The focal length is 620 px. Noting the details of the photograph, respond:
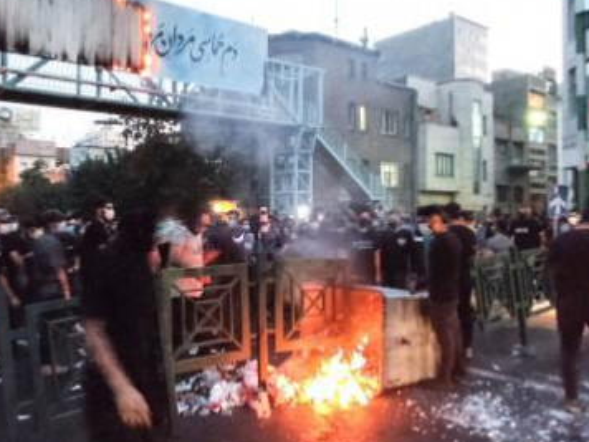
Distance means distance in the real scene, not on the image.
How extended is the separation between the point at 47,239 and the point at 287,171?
16413 mm

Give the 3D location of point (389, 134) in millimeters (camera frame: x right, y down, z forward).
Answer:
(5562, -5104, 37014)

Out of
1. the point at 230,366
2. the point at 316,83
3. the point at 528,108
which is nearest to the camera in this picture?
the point at 230,366

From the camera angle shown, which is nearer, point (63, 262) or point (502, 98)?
point (63, 262)

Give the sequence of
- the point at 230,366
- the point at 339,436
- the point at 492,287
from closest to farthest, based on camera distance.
the point at 339,436 → the point at 230,366 → the point at 492,287

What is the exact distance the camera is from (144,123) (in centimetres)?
2678

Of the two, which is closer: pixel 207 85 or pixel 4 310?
pixel 4 310

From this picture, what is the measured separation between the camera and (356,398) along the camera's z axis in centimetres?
603

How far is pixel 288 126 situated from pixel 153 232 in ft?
61.6

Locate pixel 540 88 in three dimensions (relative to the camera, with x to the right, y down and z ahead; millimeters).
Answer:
(18085, -9824, 46867)

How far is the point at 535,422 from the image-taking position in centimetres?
537

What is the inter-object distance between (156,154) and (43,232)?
61.4 feet

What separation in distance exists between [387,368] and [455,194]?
118ft

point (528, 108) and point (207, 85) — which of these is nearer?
point (207, 85)

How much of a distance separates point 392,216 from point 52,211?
6.33m

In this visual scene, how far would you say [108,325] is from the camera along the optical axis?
2955mm

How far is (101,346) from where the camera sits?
2.91 metres

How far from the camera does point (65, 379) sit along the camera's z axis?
14.6ft

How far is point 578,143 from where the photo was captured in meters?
24.9

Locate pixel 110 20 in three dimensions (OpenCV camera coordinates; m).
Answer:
(-4.85, -5.25, 15.95)

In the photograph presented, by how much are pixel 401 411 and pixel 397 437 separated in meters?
0.69

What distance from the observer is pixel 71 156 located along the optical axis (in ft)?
195

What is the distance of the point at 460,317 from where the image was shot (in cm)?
714
